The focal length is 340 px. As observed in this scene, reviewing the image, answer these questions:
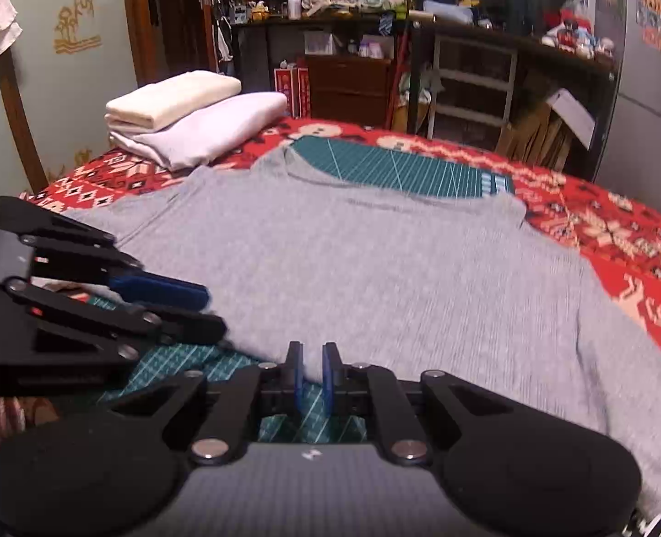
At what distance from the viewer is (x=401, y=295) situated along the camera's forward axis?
0.214m

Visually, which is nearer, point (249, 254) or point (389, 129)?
point (249, 254)

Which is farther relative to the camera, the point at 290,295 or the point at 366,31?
the point at 366,31

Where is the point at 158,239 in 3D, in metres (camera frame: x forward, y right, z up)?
(0.262, -0.146, 0.025)

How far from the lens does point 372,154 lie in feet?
1.378

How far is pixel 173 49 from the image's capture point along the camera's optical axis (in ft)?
6.812

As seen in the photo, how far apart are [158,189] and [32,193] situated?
128.1 centimetres

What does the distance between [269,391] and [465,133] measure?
1.977 meters

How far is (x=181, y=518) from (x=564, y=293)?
0.875ft

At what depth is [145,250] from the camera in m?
0.253

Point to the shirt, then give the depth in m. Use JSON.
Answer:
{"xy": [392, 278], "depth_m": 0.226}

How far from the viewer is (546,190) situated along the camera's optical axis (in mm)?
369

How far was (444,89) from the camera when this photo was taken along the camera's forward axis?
1.608 meters

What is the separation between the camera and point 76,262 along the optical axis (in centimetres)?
12.8

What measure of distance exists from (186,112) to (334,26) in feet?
5.133

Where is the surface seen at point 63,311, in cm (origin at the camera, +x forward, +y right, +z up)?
(9.2, -9.4, -1.6)

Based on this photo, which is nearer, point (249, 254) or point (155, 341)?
point (155, 341)

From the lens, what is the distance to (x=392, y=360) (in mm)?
180
